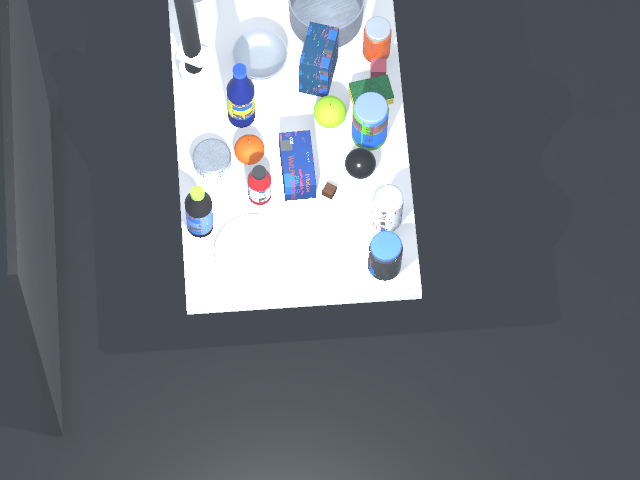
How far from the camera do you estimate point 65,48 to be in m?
6.393

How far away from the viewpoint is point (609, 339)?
6.104m

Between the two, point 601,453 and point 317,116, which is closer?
point 317,116

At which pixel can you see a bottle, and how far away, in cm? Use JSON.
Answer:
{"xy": [199, 212], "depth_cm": 523.0}

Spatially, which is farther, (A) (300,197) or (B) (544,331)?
(B) (544,331)

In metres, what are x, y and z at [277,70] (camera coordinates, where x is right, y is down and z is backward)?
(-0.095, -0.378, -5.490)

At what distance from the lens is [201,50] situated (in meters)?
5.385

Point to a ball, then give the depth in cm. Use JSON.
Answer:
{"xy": [360, 163], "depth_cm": 535.3}

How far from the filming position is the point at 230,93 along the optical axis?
5.323 meters

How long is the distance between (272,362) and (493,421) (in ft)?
1.846

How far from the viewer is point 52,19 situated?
6424mm

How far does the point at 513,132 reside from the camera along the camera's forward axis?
6.316 meters

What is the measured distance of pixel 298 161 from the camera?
5341 millimetres

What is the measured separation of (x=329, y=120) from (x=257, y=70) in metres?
0.222

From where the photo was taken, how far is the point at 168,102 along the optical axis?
20.791ft

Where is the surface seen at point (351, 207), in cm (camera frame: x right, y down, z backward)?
(6.9, -7.1, -538.4)

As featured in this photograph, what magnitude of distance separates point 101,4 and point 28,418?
1.148 meters

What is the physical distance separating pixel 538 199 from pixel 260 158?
1.099 m

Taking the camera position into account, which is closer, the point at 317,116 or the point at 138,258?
the point at 317,116
